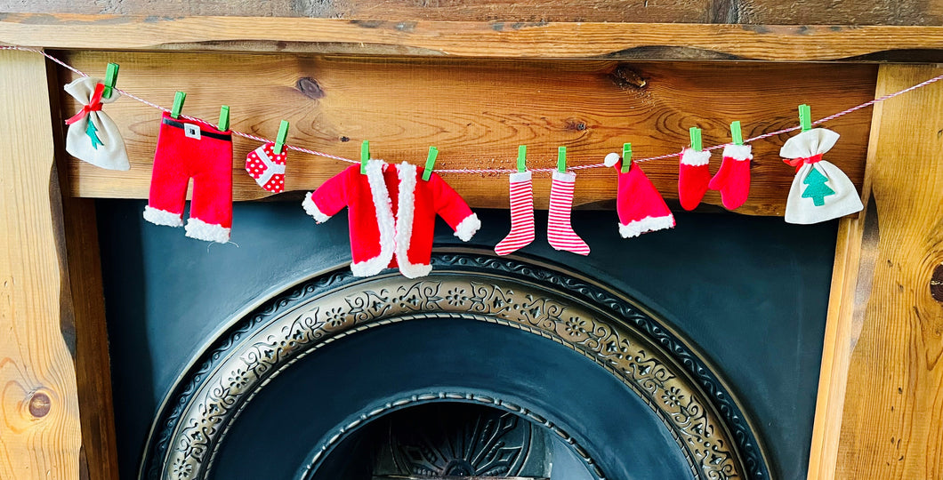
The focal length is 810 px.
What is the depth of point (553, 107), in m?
1.014
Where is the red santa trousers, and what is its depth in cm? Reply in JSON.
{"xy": [205, 175], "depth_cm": 100.0}
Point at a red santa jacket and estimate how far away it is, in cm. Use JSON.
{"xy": [390, 215], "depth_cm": 101.3}
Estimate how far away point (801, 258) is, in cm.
110.5
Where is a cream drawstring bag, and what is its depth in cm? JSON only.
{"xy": [817, 180], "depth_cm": 97.3}
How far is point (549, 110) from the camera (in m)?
1.015
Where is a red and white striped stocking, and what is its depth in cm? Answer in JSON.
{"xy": [562, 216], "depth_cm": 101.1}
